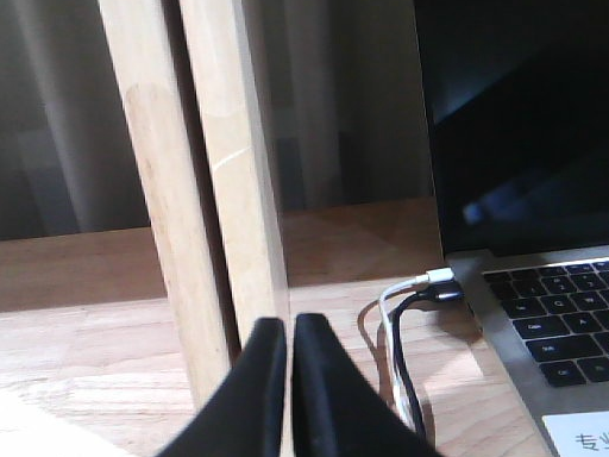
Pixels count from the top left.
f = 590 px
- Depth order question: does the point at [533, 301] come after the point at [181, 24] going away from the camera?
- Yes
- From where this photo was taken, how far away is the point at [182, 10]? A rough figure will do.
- Around 7 in
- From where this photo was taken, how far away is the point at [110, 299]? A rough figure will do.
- Around 18 in
